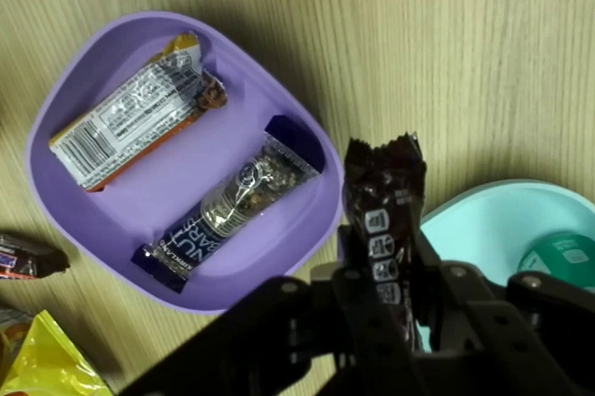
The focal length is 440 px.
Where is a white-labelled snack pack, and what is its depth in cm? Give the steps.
Position in the image: (131, 122)
Edge pixels: (64, 164), (204, 68)
Size in the image = √((204 − 64)² + (164 − 68)²) = 170 px
Real size ≈ 10.9 cm
Depth = focal length × real size ÷ size in the image = 440 × 10.9 ÷ 170 = 28.2 cm
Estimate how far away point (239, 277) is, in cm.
33.6
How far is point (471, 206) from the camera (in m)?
0.30
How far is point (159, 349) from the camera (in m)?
0.39
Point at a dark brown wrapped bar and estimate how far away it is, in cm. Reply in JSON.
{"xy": [385, 181], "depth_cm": 14.5}
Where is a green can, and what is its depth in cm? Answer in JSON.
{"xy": [568, 263], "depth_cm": 26.5}
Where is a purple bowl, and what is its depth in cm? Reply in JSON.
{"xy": [165, 179], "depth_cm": 31.1}
